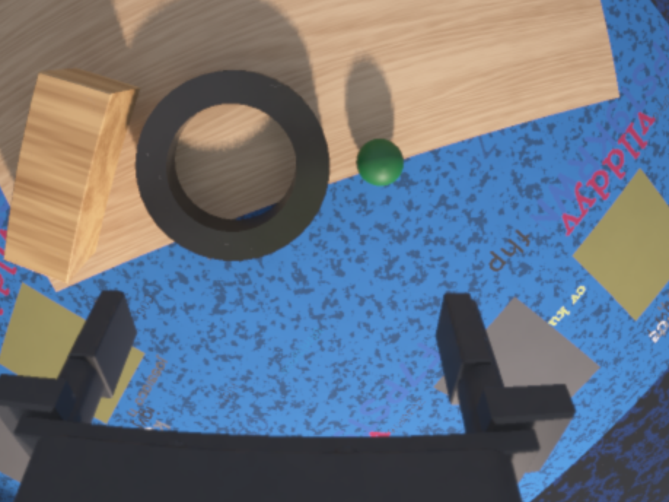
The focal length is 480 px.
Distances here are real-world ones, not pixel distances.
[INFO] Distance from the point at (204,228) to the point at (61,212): 9 cm
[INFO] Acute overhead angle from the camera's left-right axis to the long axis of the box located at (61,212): 66°
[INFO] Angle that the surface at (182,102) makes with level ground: 0°
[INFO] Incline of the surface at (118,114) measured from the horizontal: 90°
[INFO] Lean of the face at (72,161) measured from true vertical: 90°
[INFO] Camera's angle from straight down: 23°
